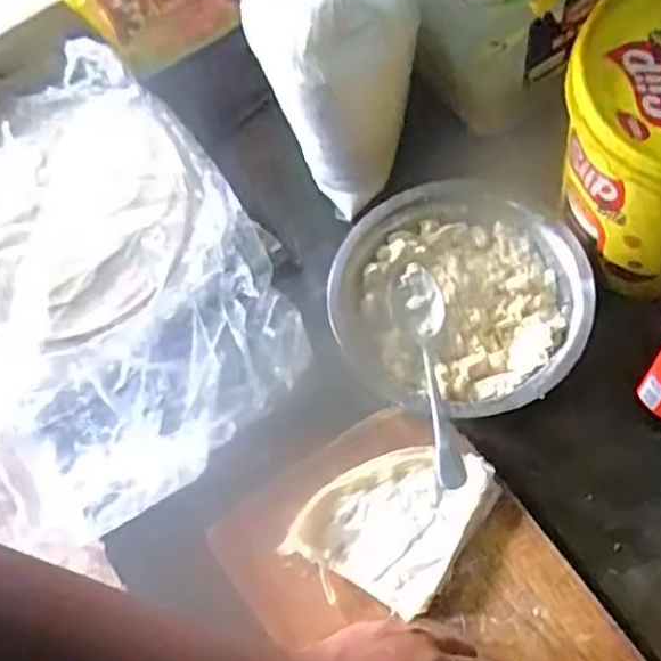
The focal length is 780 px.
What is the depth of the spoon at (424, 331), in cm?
54.3
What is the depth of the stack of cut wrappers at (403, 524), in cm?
53.2
